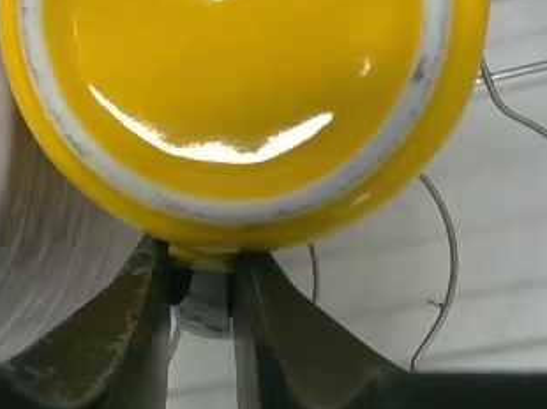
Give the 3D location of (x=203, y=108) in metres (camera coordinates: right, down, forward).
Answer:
(-0.012, -0.017, 0.117)

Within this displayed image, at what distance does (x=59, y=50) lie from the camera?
118 mm

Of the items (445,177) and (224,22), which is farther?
(445,177)

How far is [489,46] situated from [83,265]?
16.6 cm

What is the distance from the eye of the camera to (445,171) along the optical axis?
0.242m

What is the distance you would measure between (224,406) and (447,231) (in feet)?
0.311

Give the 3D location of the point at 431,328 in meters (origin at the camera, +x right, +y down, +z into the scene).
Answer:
(0.050, 0.040, 0.228)

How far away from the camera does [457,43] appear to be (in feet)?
0.370

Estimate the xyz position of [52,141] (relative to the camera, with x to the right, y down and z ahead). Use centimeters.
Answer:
(-3.9, -1.1, 11.8)

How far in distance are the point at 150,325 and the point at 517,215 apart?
0.553ft

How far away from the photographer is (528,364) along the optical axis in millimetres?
224

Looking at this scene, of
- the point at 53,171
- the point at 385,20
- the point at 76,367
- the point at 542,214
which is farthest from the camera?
the point at 542,214

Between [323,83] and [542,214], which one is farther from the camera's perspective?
[542,214]

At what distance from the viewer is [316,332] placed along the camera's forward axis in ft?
0.307

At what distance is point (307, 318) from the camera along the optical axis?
0.099 m

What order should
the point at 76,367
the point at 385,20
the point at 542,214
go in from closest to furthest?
the point at 76,367 → the point at 385,20 → the point at 542,214

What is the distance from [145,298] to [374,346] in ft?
0.463

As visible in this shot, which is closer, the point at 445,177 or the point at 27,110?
the point at 27,110

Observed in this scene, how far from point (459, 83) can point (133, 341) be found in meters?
0.067

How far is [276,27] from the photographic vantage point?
0.116m

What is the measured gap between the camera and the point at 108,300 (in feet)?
0.335

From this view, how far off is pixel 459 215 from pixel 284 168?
13.6cm

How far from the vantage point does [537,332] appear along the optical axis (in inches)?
8.87
